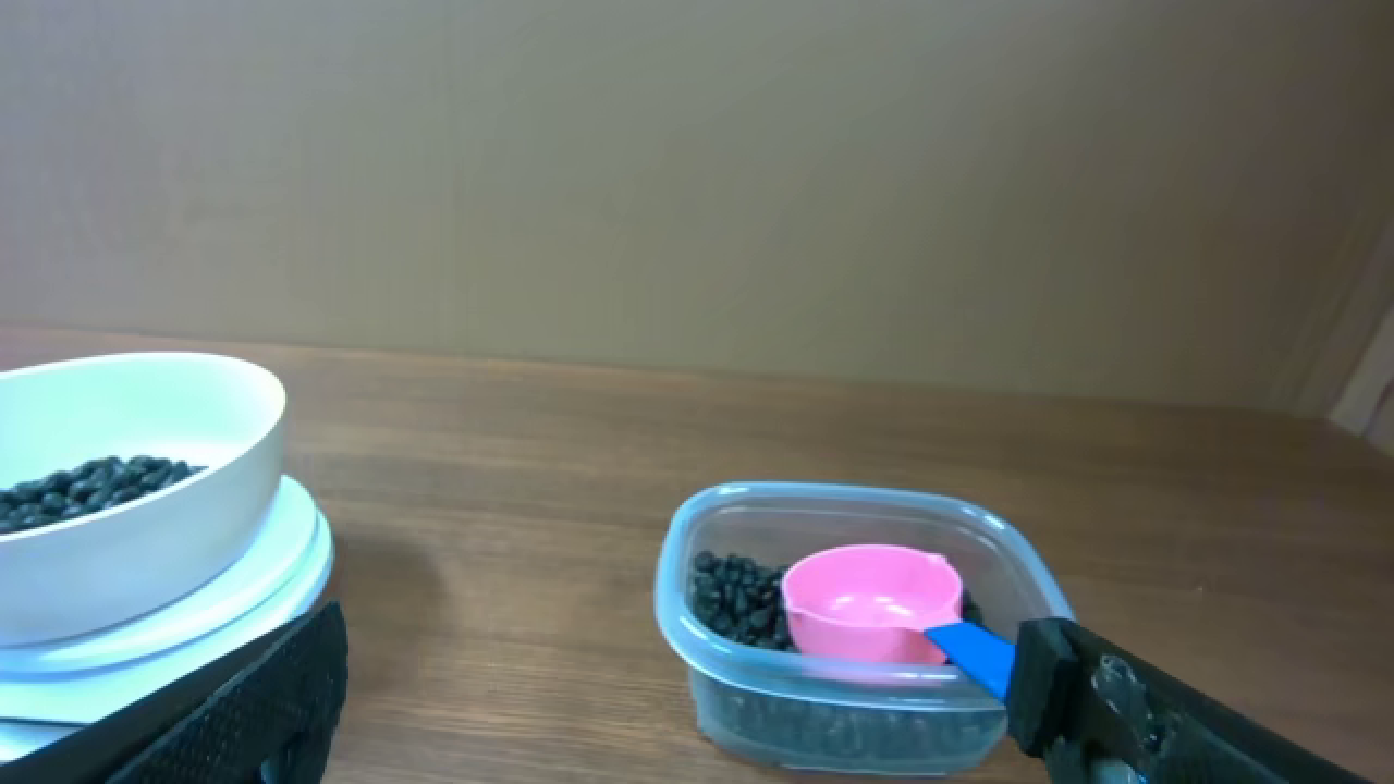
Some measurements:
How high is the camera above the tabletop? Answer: 10.3 in
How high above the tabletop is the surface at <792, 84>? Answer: 9.5 in
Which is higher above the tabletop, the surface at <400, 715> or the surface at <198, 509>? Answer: the surface at <198, 509>
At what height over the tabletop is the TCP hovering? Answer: 7.4 in
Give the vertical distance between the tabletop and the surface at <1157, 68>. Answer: 10.6 in
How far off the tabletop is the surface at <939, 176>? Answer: 7.1 in
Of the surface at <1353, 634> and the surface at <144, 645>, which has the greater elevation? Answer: the surface at <144, 645>
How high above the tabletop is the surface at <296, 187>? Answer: 5.5 in
